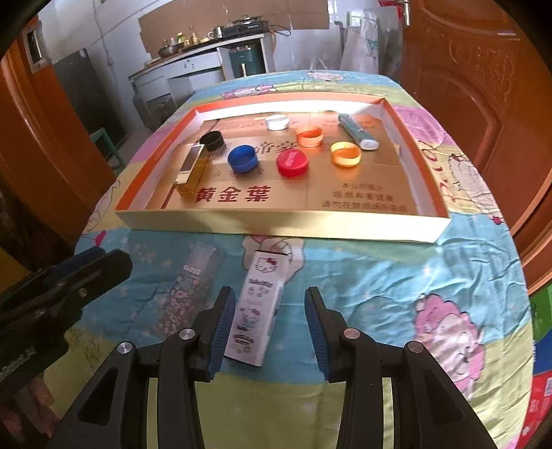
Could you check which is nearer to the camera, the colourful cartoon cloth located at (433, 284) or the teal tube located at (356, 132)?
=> colourful cartoon cloth
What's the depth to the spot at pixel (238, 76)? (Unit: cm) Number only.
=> 141.0
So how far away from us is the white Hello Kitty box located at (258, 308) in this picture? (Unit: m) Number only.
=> 0.128
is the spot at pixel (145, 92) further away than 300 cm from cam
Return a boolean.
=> false
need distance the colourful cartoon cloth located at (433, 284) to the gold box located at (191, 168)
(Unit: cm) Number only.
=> 24.2
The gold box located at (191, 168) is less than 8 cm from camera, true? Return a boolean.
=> false
